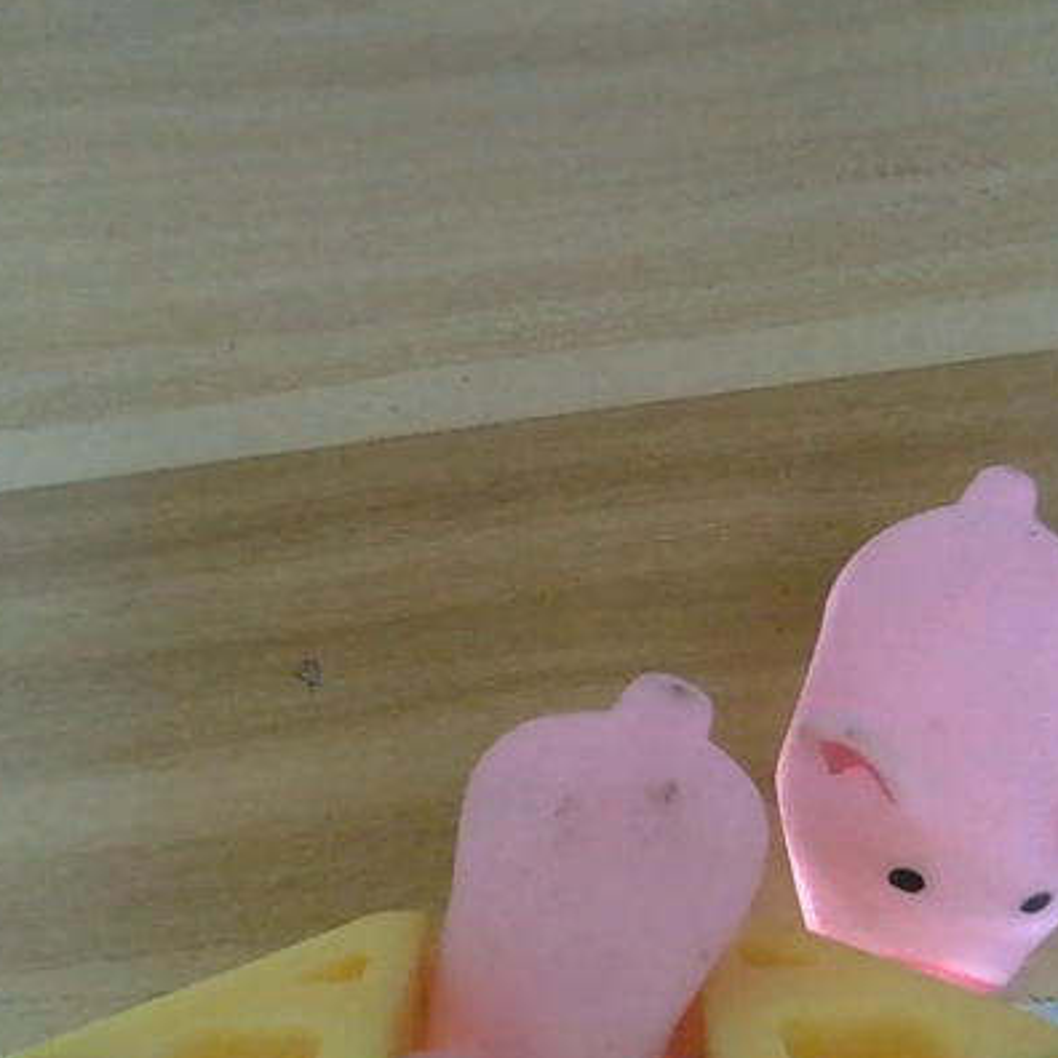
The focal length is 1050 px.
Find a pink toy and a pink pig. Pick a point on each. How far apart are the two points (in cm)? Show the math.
Pink toy: at (610, 856), depth ≈ 7.5 cm
Pink pig: at (955, 810), depth ≈ 9.1 cm
Offset in the image plane ≈ 3.1 cm
Depth offset = 9.1 - 7.5 = 1.6 cm
Straight-line distance = √(offset in the image plane² + depth offset²) = √(3.1² + 1.6²) = 3.5 cm
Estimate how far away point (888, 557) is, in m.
0.105
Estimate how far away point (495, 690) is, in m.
0.124
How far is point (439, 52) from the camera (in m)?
0.168
